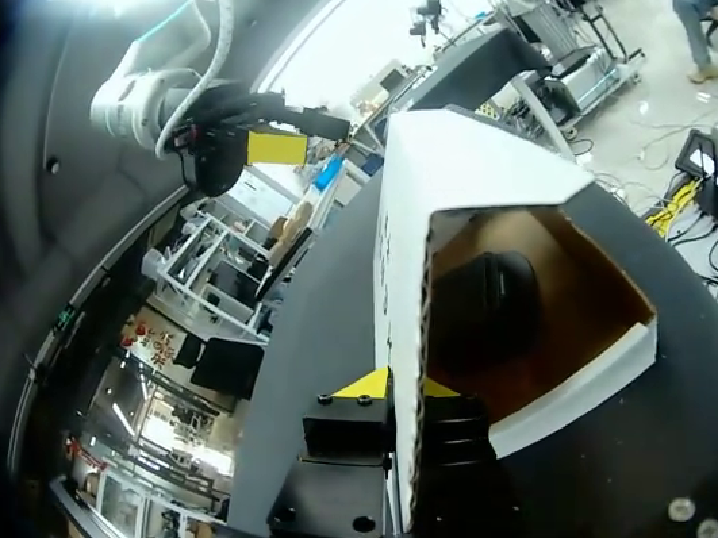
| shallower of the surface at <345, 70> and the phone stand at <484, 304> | The phone stand at <484, 304> |
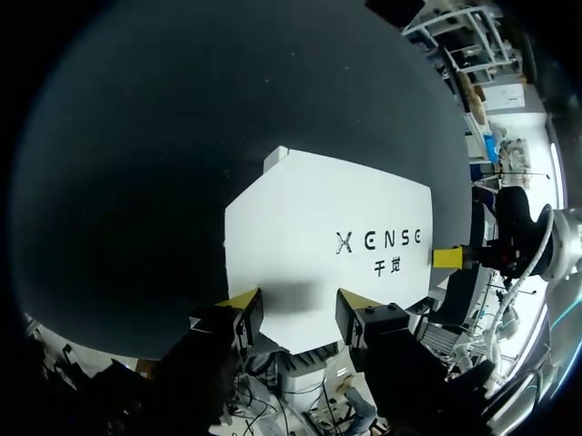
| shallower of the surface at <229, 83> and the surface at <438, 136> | The surface at <229, 83> |
